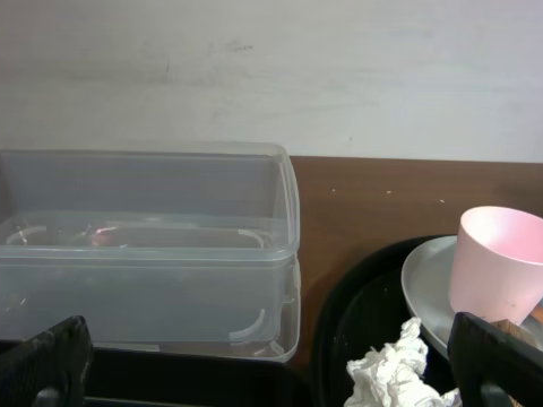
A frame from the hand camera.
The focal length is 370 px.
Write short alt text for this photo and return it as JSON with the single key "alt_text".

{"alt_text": "A clear plastic container on a brown surface beside a round black tray with a pink cup, a plate and crumpled white paper, with dark gripper fingers at the lower corners."}

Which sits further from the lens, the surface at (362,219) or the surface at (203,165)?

The surface at (362,219)

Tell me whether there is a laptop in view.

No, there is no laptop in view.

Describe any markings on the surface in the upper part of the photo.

The pale surface has faint smudges and a few small dark scuffs.

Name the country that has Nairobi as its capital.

Nairobi is the capital of Kenya.

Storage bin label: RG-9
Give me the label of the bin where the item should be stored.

RG-9

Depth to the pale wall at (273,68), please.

55.7 cm

